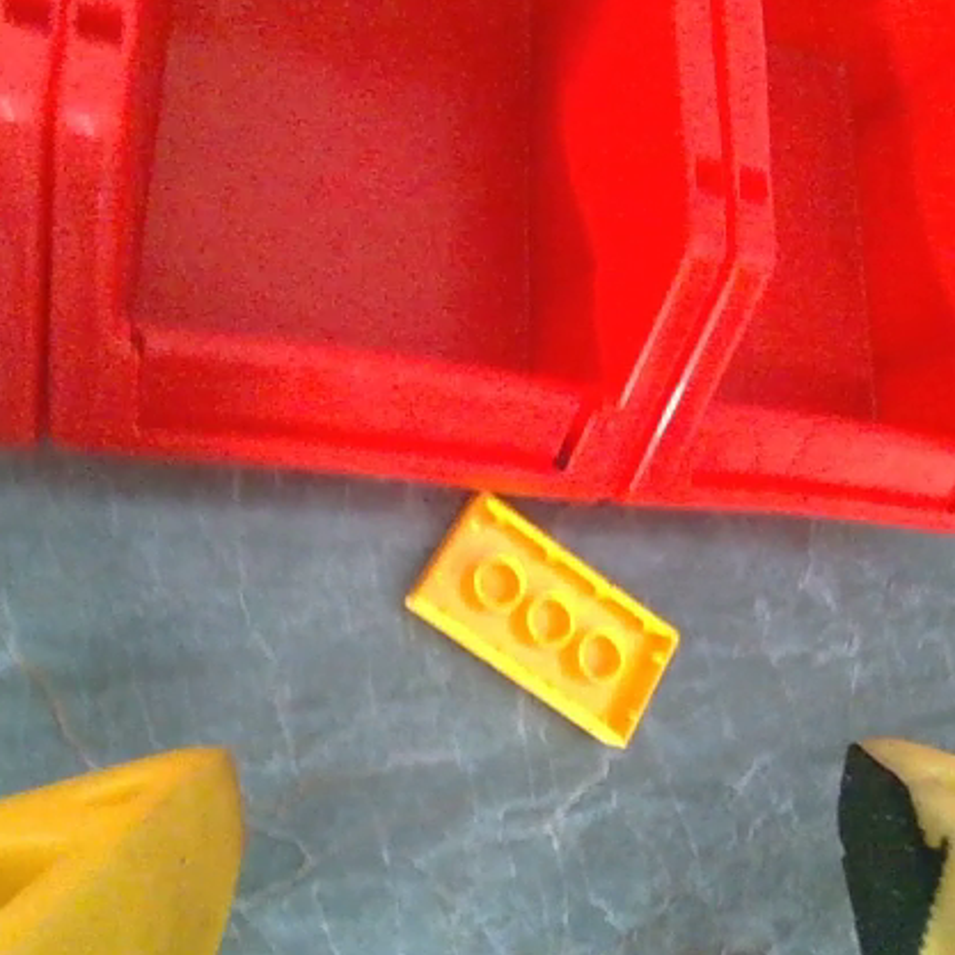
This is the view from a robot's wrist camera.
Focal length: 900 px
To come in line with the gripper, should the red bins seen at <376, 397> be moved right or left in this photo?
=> right
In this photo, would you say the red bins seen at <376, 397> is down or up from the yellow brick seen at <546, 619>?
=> up
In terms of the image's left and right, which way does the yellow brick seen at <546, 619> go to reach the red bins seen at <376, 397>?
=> left
